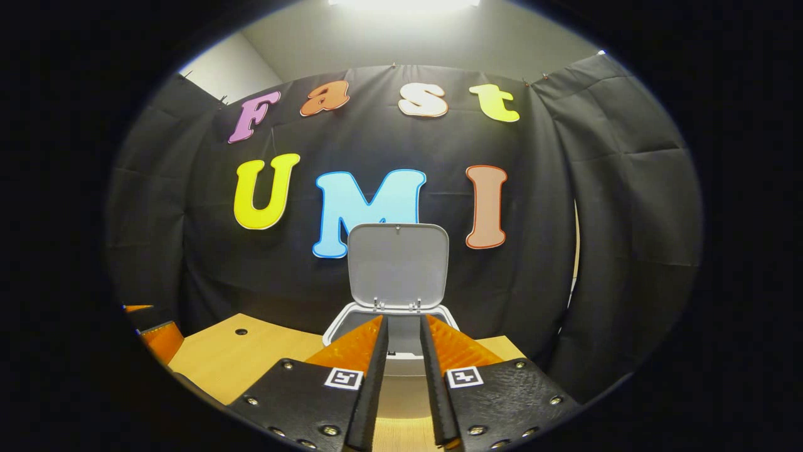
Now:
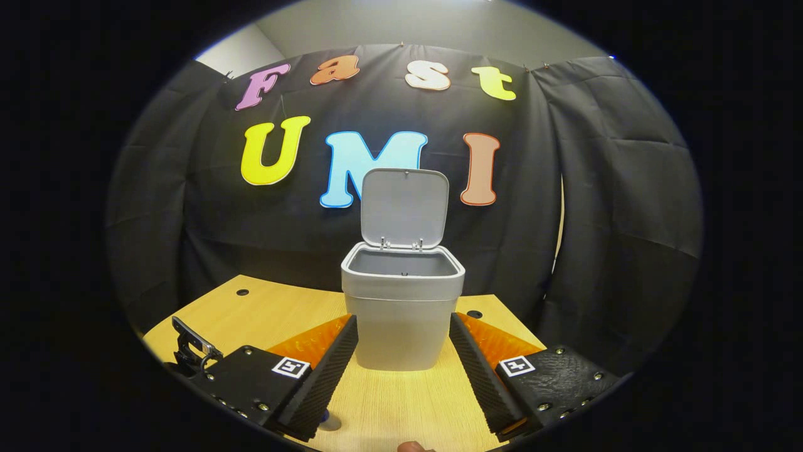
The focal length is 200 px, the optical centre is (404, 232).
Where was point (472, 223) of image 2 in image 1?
[480, 266]
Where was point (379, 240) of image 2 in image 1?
[371, 301]
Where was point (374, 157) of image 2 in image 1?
[367, 201]
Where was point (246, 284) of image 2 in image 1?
[245, 324]
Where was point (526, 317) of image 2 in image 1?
[538, 355]
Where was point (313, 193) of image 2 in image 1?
[307, 240]
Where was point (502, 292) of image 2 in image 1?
[514, 332]
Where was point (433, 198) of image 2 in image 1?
[429, 254]
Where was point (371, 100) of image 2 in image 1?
[363, 133]
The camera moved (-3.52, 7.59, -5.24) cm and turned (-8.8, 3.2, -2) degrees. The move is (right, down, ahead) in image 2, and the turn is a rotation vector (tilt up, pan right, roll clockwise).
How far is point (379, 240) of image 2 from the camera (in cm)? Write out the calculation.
Same point in image 1: (371, 301)
Lens distortion: too large to triangulate
Depth by eye ≈ 45.6 cm
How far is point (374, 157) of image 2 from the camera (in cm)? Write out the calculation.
Same point in image 1: (367, 201)
Lens distortion: too large to triangulate
Depth by eye ≈ 59.5 cm
